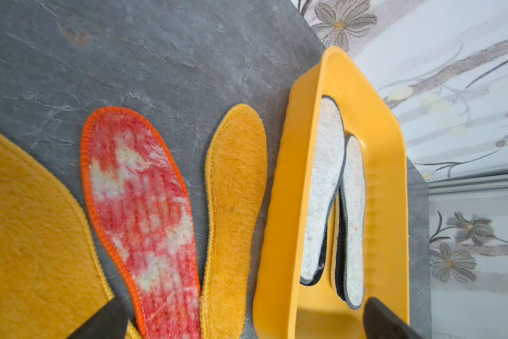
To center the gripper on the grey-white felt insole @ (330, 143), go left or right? right
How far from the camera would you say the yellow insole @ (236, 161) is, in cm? 24.5 cm
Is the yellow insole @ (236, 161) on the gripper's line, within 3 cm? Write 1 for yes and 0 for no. 1
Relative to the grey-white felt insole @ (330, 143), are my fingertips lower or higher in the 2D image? lower
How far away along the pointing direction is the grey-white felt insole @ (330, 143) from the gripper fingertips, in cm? 25.3 cm
